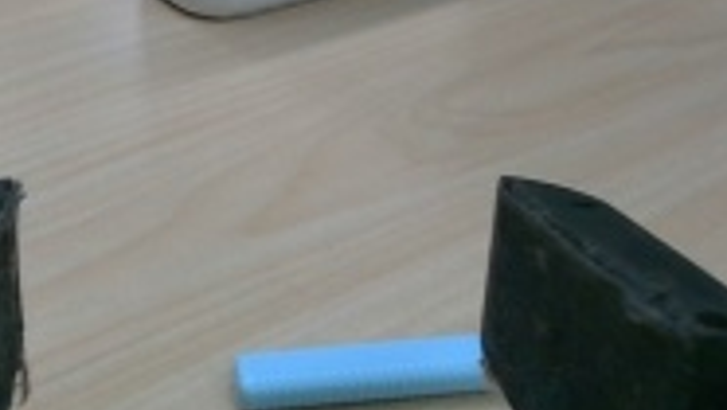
Operator: I'd like the distance from the camera to the toothbrush handle at pixel column 357, row 372. [inches] Answer in a sentence.
Robot: Along the camera's viewing axis, the toothbrush handle at pixel column 357, row 372 is 7 in out.
Operator: How far would I have to move to get from the toothbrush handle at pixel column 357, row 372 to pixel column 220, row 247 in a straight line (inches)? Answer in a sentence.
Robot: The vector from the toothbrush handle at pixel column 357, row 372 to pixel column 220, row 247 has a length of 2 in.
Operator: Estimate, in the real 3D scene, the distance from pixel column 259, row 130 to pixel column 150, row 224. [inches] Answer in a sentence.
Robot: In the real scene, pixel column 259, row 130 and pixel column 150, row 224 are separated by 2 in, point to point.
